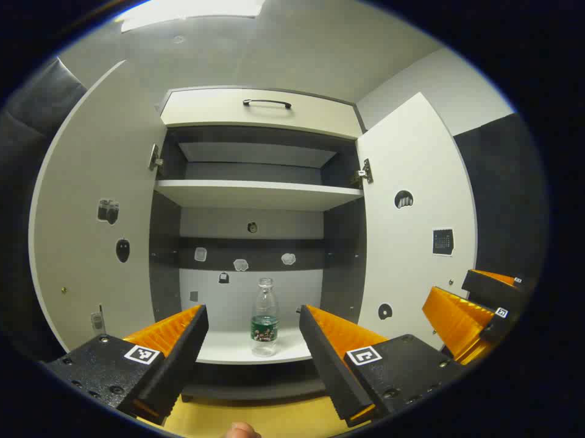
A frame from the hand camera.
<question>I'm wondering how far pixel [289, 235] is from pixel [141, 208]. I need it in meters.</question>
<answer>approx 0.453 m</answer>
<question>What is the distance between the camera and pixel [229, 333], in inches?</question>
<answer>About 17.6 in.</answer>
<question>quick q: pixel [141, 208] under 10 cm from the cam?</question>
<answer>No</answer>
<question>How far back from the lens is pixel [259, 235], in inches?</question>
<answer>Looks like 23.9 in.</answer>
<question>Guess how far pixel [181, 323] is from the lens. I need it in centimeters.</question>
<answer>That's 9.7 cm.</answer>
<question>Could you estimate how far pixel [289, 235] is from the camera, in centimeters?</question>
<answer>Approximately 63.1 cm.</answer>
